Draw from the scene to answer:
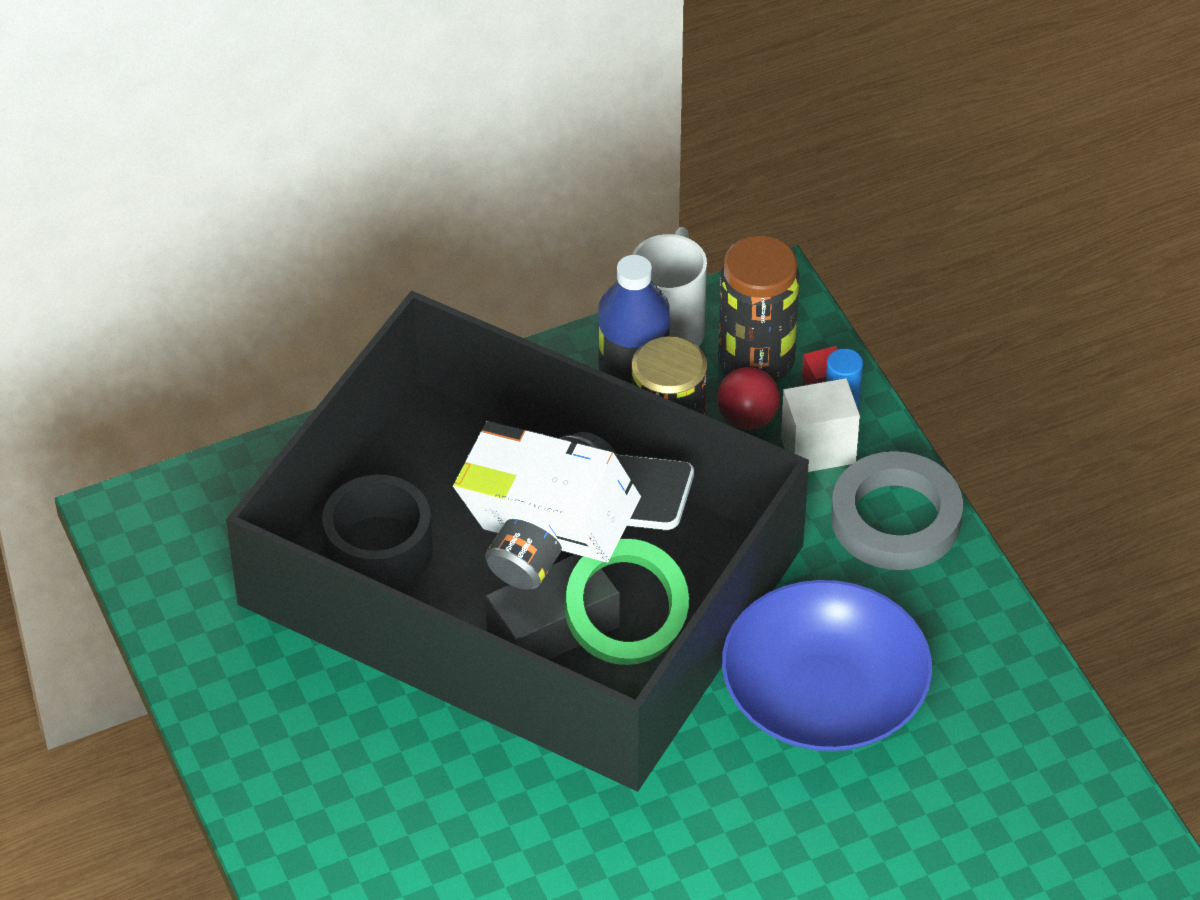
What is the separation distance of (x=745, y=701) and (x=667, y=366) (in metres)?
0.312

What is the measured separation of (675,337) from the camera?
3119 mm

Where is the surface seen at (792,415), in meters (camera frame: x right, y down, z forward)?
(0.171, -0.031, 3.133)

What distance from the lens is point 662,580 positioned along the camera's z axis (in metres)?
3.019

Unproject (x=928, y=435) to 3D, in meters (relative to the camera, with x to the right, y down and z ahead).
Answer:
(0.389, -0.017, 4.189)

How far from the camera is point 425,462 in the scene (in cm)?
318.3

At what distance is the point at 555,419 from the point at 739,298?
0.648ft

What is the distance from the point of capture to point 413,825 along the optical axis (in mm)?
2938

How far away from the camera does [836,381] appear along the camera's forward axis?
124.32 inches

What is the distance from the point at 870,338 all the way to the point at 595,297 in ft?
2.098

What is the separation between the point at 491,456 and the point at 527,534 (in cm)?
7.3

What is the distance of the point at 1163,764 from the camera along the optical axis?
3887mm

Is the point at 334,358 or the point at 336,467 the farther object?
the point at 334,358

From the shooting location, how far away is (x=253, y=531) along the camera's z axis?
2.984m

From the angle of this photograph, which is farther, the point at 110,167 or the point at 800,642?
the point at 110,167

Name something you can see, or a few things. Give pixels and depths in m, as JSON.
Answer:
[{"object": "block", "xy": [545, 611], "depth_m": 3.011}]

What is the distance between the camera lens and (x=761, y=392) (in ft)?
10.402
